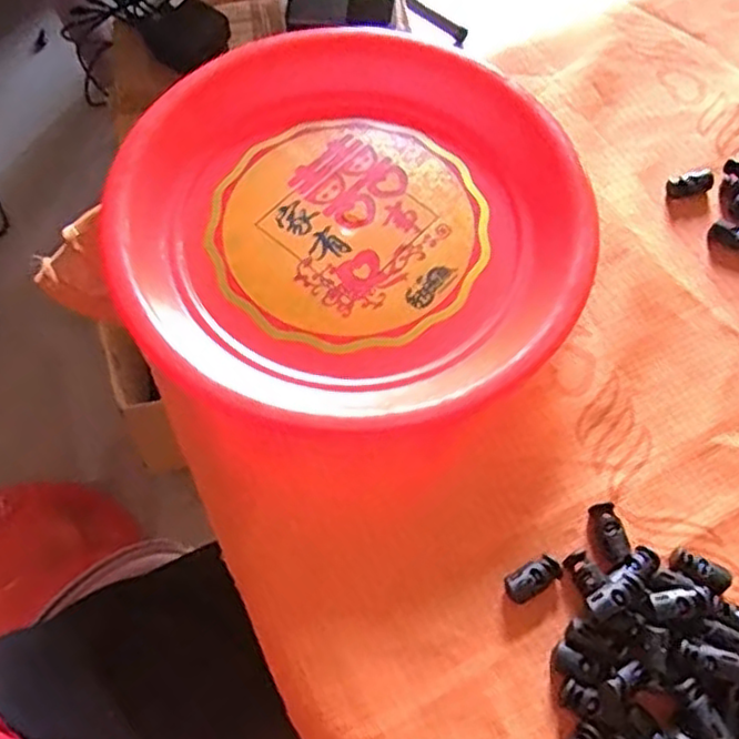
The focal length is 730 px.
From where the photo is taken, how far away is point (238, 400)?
0.339 m

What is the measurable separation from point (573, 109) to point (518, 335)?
19.3 cm

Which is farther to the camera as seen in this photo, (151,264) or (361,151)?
(361,151)

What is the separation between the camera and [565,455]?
1.246 ft

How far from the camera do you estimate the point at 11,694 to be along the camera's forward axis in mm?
383

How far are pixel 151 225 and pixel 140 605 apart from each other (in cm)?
21.9

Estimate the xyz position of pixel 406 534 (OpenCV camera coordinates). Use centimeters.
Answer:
(1.8, 8.0, 35.5)

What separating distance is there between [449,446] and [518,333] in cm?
6.7

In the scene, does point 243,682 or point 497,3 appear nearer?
point 243,682

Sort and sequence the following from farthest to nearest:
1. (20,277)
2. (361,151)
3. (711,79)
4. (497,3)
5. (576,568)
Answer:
(497,3), (20,277), (711,79), (361,151), (576,568)

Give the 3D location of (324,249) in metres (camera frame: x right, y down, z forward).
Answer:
(-0.025, -0.067, 0.405)

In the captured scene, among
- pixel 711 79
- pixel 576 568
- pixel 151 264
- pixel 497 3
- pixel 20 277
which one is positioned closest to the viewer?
pixel 576 568

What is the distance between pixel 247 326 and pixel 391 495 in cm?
11.7

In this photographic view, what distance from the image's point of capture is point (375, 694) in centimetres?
33.1

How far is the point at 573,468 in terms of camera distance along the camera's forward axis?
377 millimetres

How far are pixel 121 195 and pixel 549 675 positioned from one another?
32.6 cm

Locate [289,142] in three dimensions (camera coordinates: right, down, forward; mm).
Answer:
(-49, -137, 440)

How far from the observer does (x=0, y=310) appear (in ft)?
3.403

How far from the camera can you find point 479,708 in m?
0.330

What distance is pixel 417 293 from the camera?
397mm

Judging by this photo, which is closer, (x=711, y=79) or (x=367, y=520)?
(x=367, y=520)

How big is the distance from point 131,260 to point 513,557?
24.7 centimetres

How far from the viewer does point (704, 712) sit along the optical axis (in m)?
0.316
